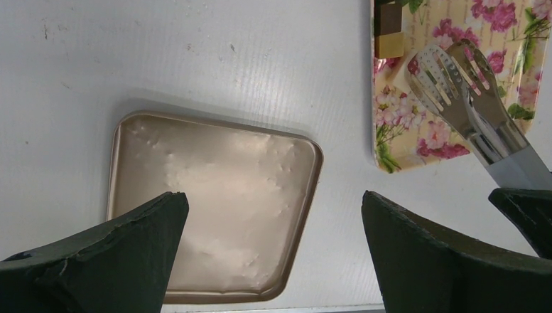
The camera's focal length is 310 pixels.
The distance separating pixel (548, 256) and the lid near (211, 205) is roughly 26.2 cm.
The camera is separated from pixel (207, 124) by 25.6 cm.
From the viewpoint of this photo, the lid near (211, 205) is 29.0 cm away.
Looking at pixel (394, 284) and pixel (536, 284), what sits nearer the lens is pixel (536, 284).
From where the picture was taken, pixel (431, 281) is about 8.2 cm away.
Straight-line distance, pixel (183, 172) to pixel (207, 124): 5.0 cm.
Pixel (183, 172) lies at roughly 27.2 cm from the camera.
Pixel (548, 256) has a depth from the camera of 21.1 cm.
